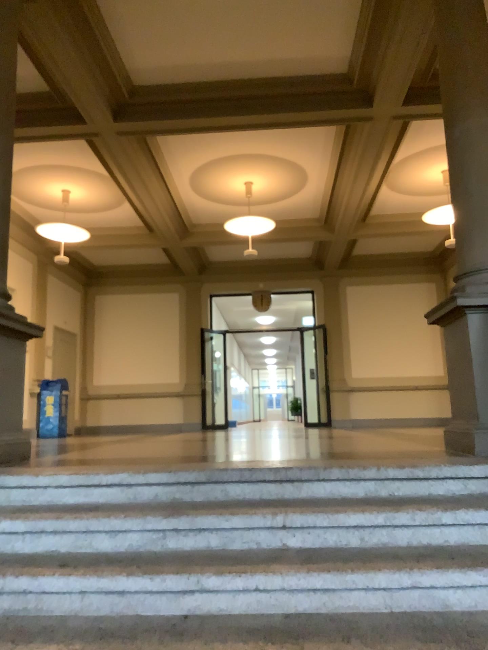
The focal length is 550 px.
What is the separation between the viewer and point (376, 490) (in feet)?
8.38

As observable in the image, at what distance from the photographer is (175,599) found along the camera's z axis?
1992 millimetres

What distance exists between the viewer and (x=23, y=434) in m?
3.48

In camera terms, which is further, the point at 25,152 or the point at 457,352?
the point at 25,152

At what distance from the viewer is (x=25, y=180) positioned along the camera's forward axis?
4.55 metres

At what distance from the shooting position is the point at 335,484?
257 centimetres

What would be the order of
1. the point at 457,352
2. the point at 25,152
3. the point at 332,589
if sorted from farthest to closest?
1. the point at 25,152
2. the point at 457,352
3. the point at 332,589

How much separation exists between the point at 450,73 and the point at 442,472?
257 cm

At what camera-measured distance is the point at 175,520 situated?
2.44 metres

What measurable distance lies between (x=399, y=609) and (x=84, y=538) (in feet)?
4.32

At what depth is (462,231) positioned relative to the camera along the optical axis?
3.32m

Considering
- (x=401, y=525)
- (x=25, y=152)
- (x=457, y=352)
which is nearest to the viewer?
(x=401, y=525)

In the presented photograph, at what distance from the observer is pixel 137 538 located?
235 centimetres

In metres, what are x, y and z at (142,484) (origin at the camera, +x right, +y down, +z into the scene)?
(-0.49, 0.82, 2.66)

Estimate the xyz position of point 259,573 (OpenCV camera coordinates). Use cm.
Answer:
(6, 96, 205)

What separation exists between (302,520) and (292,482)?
27cm

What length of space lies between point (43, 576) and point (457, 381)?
258 cm

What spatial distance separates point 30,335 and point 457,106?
3.16m

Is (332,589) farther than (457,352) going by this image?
No

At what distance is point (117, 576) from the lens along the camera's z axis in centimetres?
205

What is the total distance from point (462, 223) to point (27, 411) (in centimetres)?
299

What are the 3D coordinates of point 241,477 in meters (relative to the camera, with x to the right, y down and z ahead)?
(-0.01, 0.78, 2.67)
